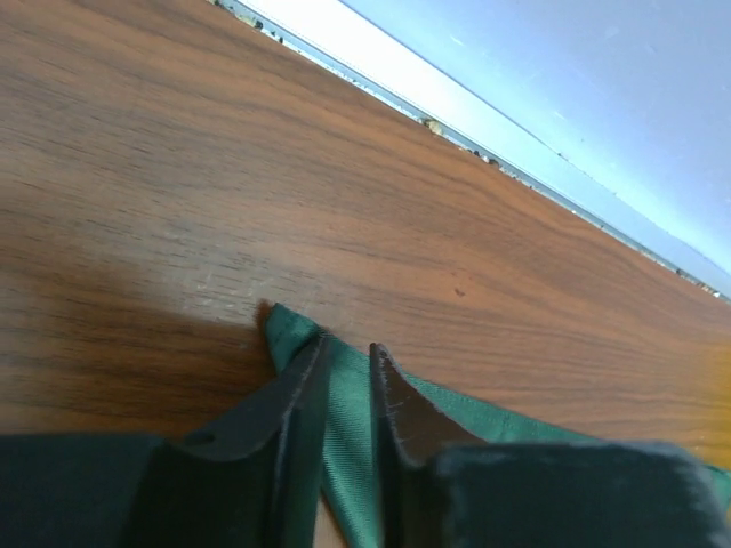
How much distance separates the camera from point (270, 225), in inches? 5.5 inches
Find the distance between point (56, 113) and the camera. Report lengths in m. 0.107 meters
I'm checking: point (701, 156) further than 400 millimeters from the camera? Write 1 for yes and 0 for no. 0
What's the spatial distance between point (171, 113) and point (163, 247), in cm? 3.7 centimeters
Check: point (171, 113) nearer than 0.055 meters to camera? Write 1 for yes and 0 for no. 0
